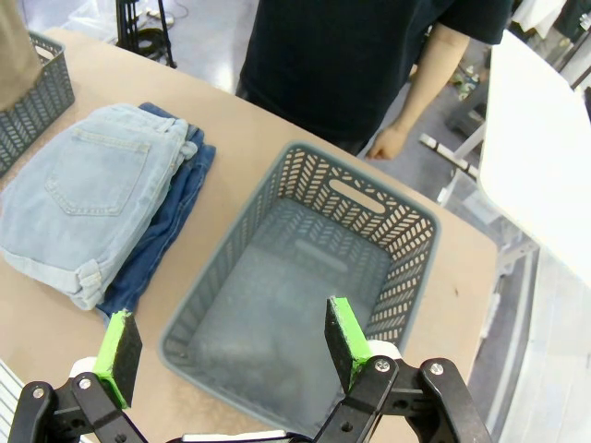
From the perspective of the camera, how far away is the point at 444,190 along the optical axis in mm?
1520

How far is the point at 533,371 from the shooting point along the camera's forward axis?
1164 millimetres

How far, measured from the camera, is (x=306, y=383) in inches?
16.11

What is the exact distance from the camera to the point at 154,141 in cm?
43.0

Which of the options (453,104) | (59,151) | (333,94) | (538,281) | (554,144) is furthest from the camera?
(453,104)

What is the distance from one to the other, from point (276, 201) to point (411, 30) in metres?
0.346

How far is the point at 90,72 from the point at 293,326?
64.9cm

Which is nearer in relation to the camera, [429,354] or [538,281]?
[429,354]

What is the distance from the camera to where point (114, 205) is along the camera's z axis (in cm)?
38.9

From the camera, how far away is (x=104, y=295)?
0.375 metres

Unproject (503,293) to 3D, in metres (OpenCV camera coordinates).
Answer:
(1.052, 0.335, 1.436)

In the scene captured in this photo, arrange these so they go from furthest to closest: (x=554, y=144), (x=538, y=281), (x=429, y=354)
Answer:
(x=538, y=281) > (x=554, y=144) > (x=429, y=354)

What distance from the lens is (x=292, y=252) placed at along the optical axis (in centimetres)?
47.9

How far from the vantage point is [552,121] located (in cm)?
81.7

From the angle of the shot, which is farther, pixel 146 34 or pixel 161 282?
pixel 146 34

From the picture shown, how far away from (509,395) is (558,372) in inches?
10.98

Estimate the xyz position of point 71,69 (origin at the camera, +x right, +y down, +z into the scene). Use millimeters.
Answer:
(-495, -348, 552)

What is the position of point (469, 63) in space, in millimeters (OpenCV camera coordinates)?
(1329, -1263, 2087)

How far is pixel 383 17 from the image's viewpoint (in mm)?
410

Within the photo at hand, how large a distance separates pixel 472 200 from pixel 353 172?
136.1 centimetres

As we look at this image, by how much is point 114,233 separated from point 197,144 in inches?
7.61

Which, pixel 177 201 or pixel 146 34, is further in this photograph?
pixel 146 34

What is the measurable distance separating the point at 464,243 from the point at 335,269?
257 mm
